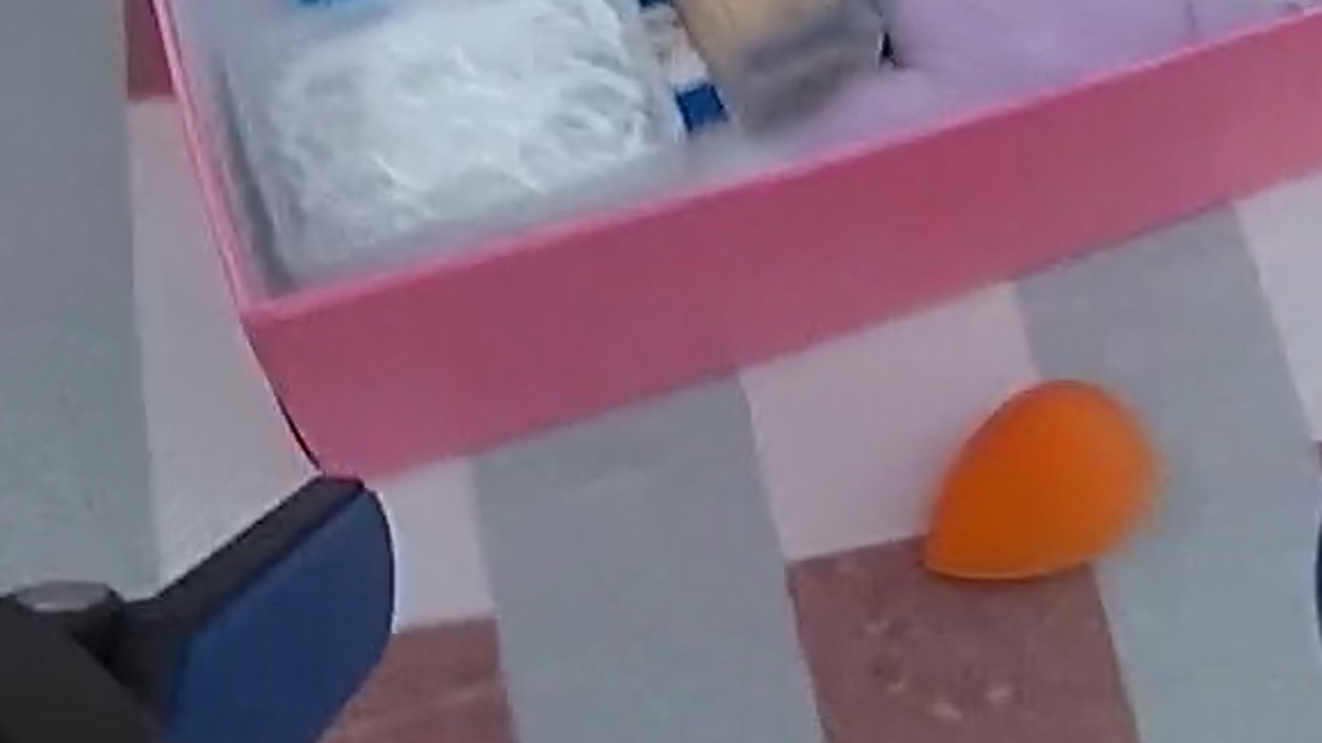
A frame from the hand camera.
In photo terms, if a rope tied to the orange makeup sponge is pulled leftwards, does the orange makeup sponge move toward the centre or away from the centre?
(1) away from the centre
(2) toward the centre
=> (2) toward the centre
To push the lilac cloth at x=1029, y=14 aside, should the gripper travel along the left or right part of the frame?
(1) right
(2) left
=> (1) right
